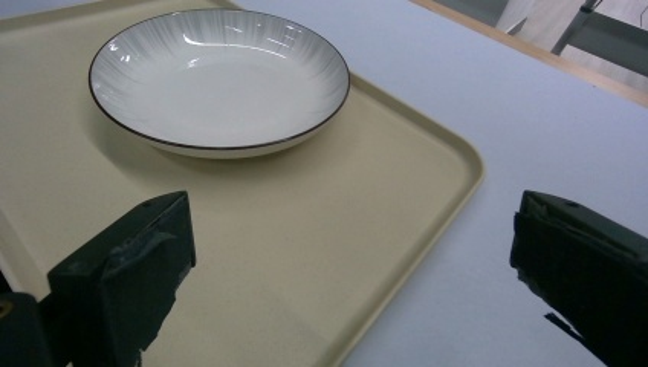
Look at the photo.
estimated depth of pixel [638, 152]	30.6 centimetres.
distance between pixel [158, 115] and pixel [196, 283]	13.9 centimetres.
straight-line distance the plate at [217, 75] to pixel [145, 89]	5.7 centimetres.
